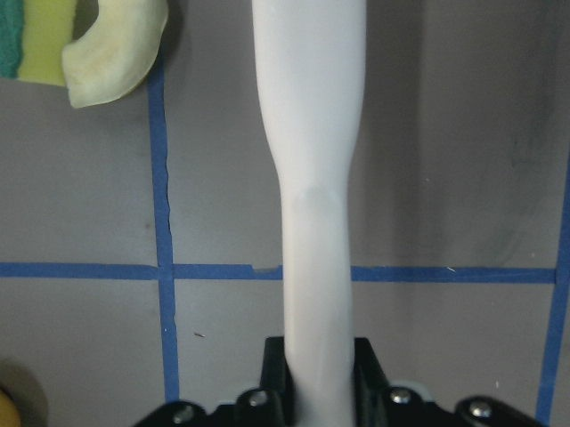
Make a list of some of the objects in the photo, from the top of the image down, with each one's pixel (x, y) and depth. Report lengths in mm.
green and yellow sponge: [34, 34]; 196 mm
cream curved object: [118, 52]; 198 mm

